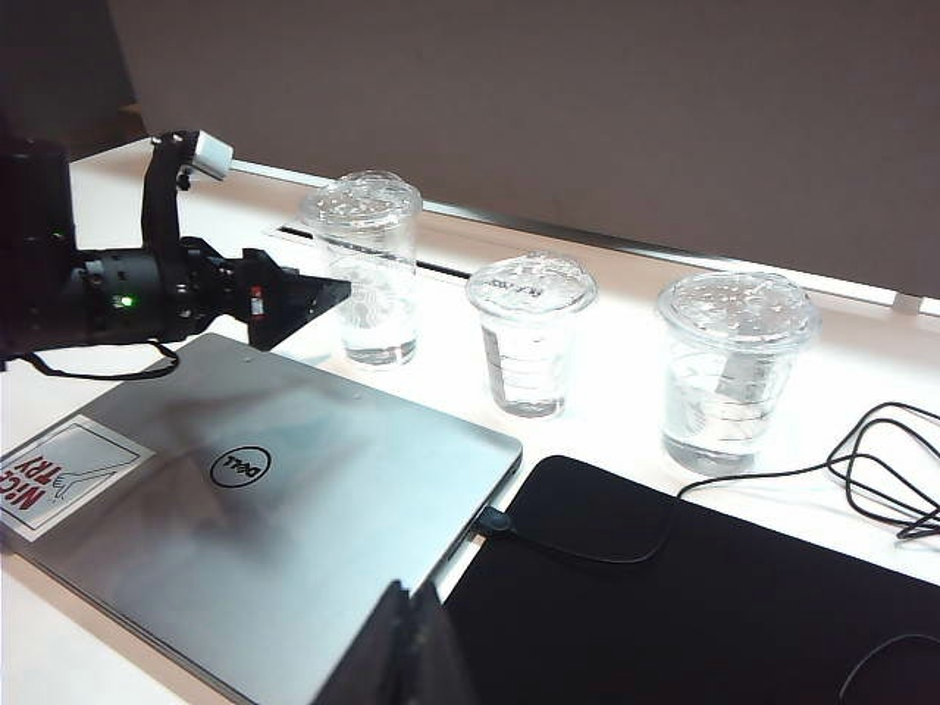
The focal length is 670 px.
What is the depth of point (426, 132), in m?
0.815
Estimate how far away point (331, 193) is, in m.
0.535
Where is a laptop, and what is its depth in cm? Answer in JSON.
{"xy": [237, 503], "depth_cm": 43.0}
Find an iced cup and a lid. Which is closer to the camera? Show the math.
Iced cup: pixel (363, 216), depth ≈ 50.2 cm
Lid: pixel (752, 312), depth ≈ 41.6 cm
Compare the depths: 41.6 < 50.2
Answer: lid
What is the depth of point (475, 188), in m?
0.823
